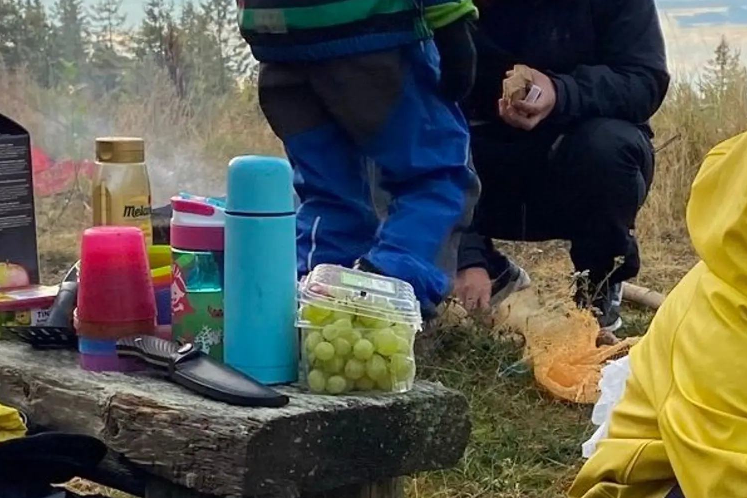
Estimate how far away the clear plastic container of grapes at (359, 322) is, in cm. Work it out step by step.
Edge pixels: (357, 267), (356, 395)
True size ≈ 20.7 cm
Size in pixels = √((357 − 356)² + (395 − 267)²) = 128 px
Focal length ≈ 1730 px
Distance from the camera = focal length × true size ÷ size in pixels = 1730 × 20.7 ÷ 128 = 279.8 cm
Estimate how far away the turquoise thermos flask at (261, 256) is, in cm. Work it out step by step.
Edge pixels: (261, 156), (261, 382)
True size ≈ 36.7 cm
Size in pixels = 382 − 156 = 226 px
Distance from the camera = focal length × true size ÷ size in pixels = 1730 × 36.7 ÷ 226 = 280.9 cm
